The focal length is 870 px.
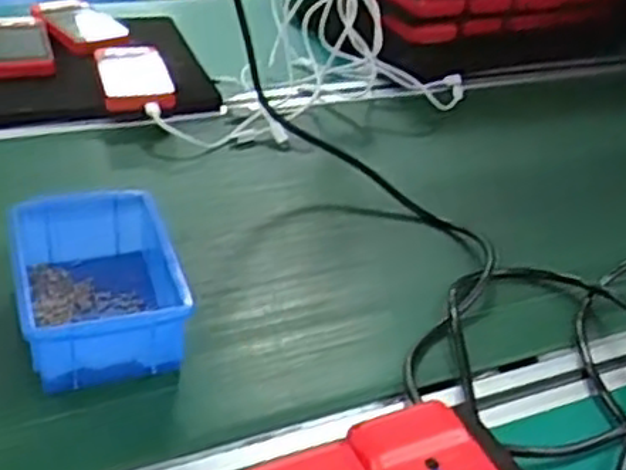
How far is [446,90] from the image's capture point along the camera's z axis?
1.002 m

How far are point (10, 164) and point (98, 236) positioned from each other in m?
0.210

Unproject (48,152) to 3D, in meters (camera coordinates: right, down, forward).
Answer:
(-0.244, -0.076, 0.822)

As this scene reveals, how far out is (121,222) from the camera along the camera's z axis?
652mm

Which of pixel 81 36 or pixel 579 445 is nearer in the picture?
pixel 579 445

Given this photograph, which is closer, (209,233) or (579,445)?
(579,445)

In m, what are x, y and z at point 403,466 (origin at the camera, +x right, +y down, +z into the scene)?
(0.046, 0.117, 0.437)

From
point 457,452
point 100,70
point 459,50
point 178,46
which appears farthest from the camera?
point 459,50

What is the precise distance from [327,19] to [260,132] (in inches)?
7.02

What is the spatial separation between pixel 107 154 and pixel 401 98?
0.331m

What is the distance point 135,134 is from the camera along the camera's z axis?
2.762 ft

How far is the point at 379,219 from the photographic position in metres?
0.729

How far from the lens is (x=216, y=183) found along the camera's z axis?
2.693 feet

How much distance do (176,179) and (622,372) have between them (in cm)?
43.7

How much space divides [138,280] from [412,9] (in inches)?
22.43

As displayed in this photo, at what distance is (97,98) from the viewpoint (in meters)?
0.862

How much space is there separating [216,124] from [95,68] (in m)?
0.139

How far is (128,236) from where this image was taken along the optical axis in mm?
657

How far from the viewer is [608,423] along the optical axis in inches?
21.87

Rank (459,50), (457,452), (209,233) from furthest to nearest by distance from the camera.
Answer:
(459,50) → (209,233) → (457,452)

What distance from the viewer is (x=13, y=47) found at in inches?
36.57

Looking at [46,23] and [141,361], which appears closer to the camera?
[141,361]

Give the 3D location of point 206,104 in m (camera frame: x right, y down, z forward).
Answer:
(-0.110, -0.135, 0.910)
